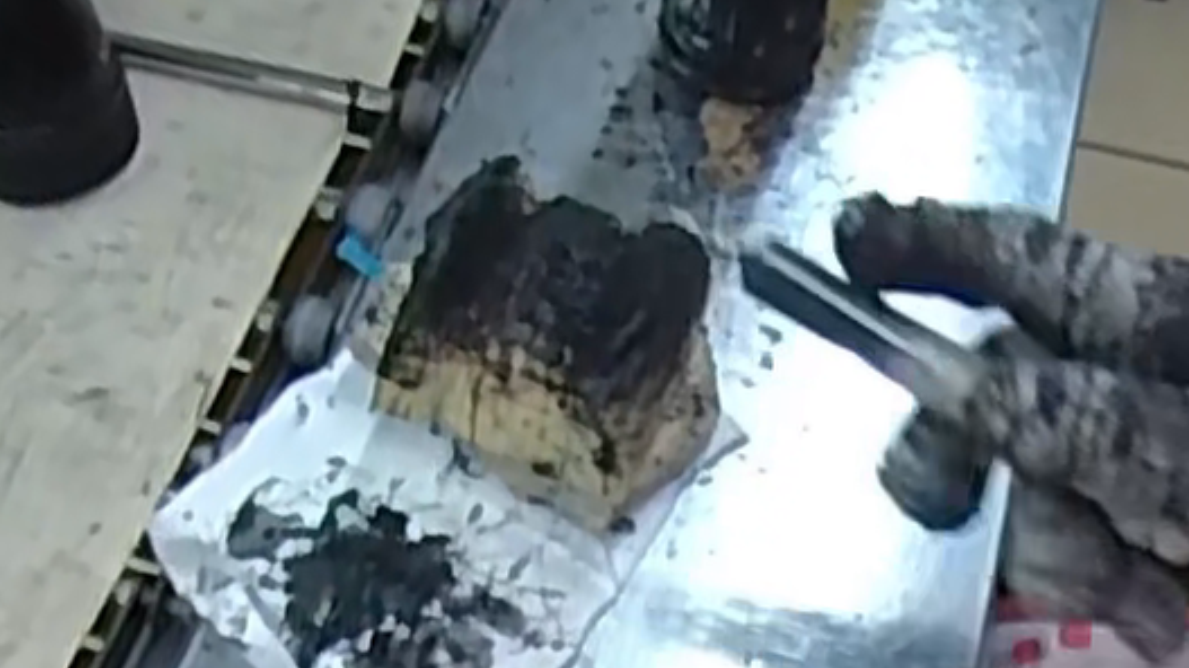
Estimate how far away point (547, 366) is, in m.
0.46
